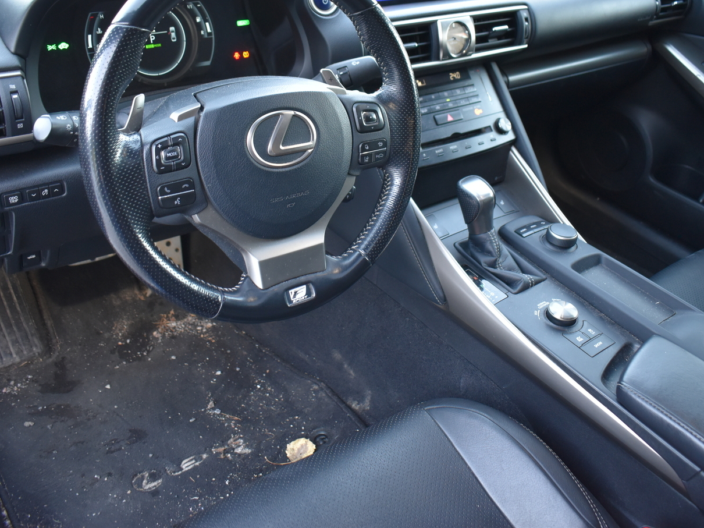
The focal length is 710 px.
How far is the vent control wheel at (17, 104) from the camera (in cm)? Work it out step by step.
Edges: (14, 91), (19, 120)
Physical size ≈ 2.9 cm
Size in pixels = √((19 − 14)² + (120 − 91)²) = 29 px
Depth = focal length × physical size ÷ size in pixels = 710 × 2.9 ÷ 29 = 71.0 cm
